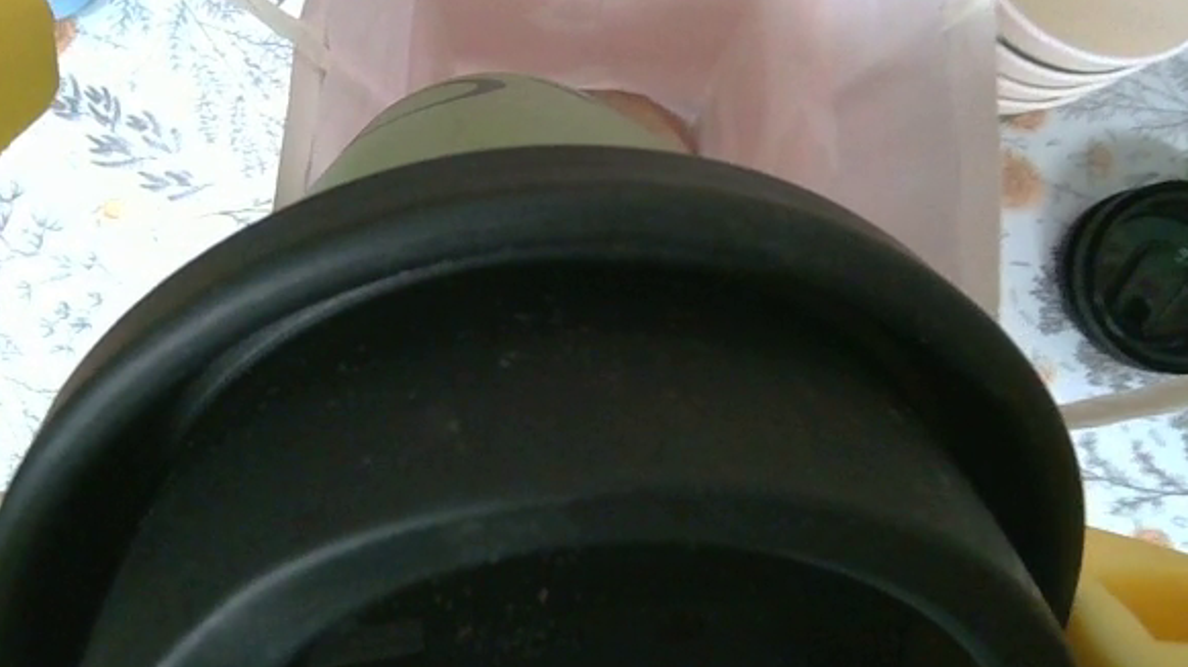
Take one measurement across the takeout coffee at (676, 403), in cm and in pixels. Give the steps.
True size ≈ 7.6 cm
Edge pixels: (54, 403), (1054, 403)
Size in pixels = 1054 − 54 = 1000 px
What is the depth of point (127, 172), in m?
0.404
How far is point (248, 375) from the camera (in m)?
0.061
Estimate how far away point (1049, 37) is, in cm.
25.9
